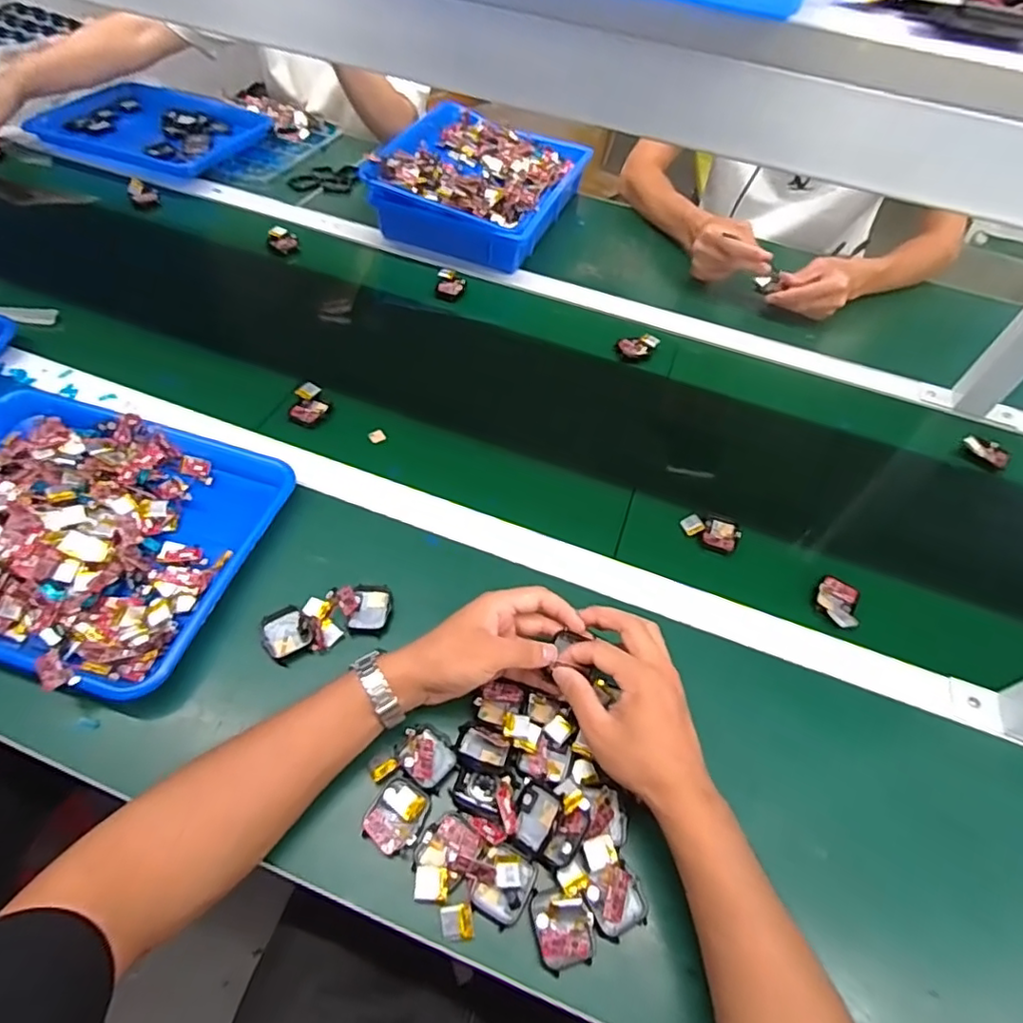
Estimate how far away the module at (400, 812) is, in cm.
42.9
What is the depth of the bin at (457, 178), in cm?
93.7
